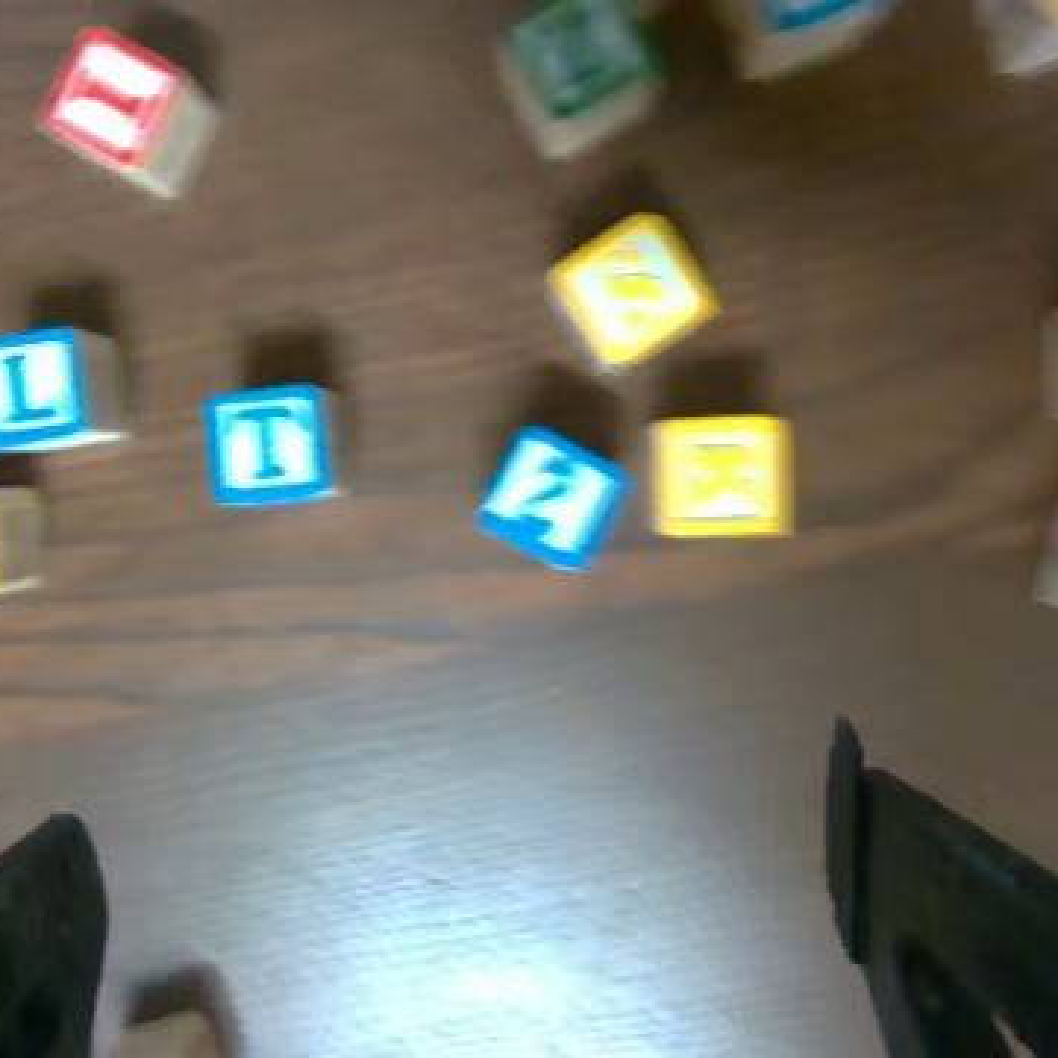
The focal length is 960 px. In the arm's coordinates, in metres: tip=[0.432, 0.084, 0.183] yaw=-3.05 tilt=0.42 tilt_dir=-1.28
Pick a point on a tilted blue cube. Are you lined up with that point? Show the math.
Tilted blue cube: pixel (545, 492)
Spot straight below the gripper: (500, 632)
Error right in the image ≈ 0.013 m
Error up in the image ≈ 0.041 m
Image right, in the arm's axes = (cos(yaw), sin(yaw)) = (cos(-3.05), sin(-3.05)) = (-0.996, -0.091)
Image up, in the arm's axes = (-sin(yaw), cos(yaw)) = (0.091, -0.996)
Move = error right · image right + error up · image up = 0.013 · (-0.996, -0.091) + 0.041 · (0.091, -0.996) = (-0.009, -0.042) m
Goal = tip + move = (0.432, 0.084) + (-0.009, -0.042) = (0.423, 0.042) m
Distance to move = √((-0.009)² + (-0.042)²) = 0.043 m
Lined up (within 0.02 m)? 0.043 ≥ 0.02, so no
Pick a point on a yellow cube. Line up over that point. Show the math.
Yellow cube: pixel (721, 474)
Spot straight below the gripper: (500, 632)
Error right in the image ≈ 0.058 m
Error up in the image ≈ 0.046 m
Image right, in the arm's axes = (cos(yaw), sin(yaw)) = (cos(-3.05), sin(-3.05)) = (-0.996, -0.091)
Image up, in the arm's axes = (-sin(yaw), cos(yaw)) = (0.091, -0.996)
Move = error right · image right + error up · image up = 0.058 · (-0.996, -0.091) + 0.046 · (0.091, -0.996) = (-0.054, -0.051) m
Goal = tip + move = (0.432, 0.084) + (-0.054, -0.051) = (0.378, 0.033) m
Distance to move = √((-0.054)² + (-0.051)²) = 0.074 m
Lined up already (within 0.02 m)? 0.074 ≥ 0.02, so no
